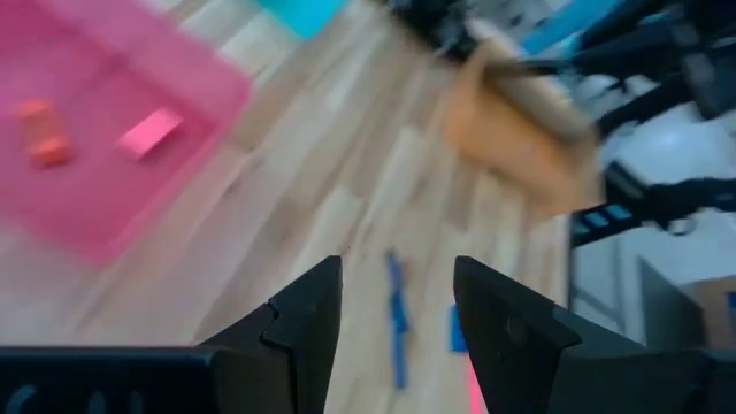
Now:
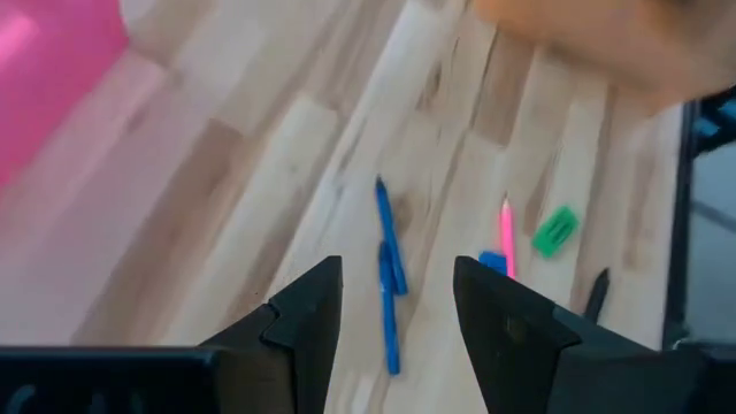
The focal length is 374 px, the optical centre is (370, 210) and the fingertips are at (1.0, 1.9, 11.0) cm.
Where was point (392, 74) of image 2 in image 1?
[394, 176]
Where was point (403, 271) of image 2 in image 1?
[406, 313]
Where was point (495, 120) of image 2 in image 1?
[458, 214]
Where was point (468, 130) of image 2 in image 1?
[442, 220]
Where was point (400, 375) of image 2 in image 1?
[404, 390]
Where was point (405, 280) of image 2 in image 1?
[407, 319]
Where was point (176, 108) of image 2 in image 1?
[258, 185]
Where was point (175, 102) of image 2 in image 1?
[255, 182]
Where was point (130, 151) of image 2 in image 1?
[226, 213]
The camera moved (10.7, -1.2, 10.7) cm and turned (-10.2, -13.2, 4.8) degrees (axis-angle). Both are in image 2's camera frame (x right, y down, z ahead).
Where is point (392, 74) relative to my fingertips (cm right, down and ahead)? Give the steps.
Match in image 1: (394, 176)
Lens distortion: small
Corrected for the turn = (394, 176) rotated by (10.2, 13.2, -4.8) degrees = (480, 98)
Shift in x = 480 - 392 = 88 px
Pixels from centre = 480 - 370 = 110 px
Depth = (focal length * move right - pixels from centre * move ahead) / shift = (374 * 10.7 - 110 * 10.7) / 88 = (4001.8 - 1177) / 88 = 2824.8 / 88 = 32.1 cm
Right of the camera = (x - centre x) * depth / focal length = (392 - 370) * 32.1 / 374 = 1.9 cm
Down from the camera = (y - centre y) * depth / focal length = (74 - 210) * 32.1 / 374 = -11.7 cm
From the fingertips = (right, down, depth) - fingertips = (1.9, -11.7, 32.1) - (1.0, 1.9, 11.0) = (0.9, -13.6, 21.1) cm
Would the fingertips close on that exact spot? no
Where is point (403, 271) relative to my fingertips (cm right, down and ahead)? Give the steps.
Match in image 1: (406, 313)
Lens distortion: small
Corrected for the turn = (406, 313) rotated by (10.2, 13.2, -4.8) degrees = (500, 240)
Shift in x = 500 - 403 = 97 px
Pixels from centre = 500 - 370 = 130 px
Depth = (focal length * move right - pixels from centre * move ahead) / shift = (374 * 10.7 - 130 * 10.7) / 97 = (4001.8 - 1391) / 97 = 2610.8 / 97 = 26.9 cm
Right of the camera = (x - centre x) * depth / focal length = (403 - 370) * 26.9 / 374 = 2.4 cm
Down from the camera = (y - centre y) * depth / focal length = (271 - 210) * 26.9 / 374 = 4.4 cm
From the fingertips = (right, down, depth) - fingertips = (2.4, 4.4, 26.9) - (1.0, 1.9, 11.0) = (1.4, 2.5, 15.9) cm
Would the fingertips close on that exact spot? no
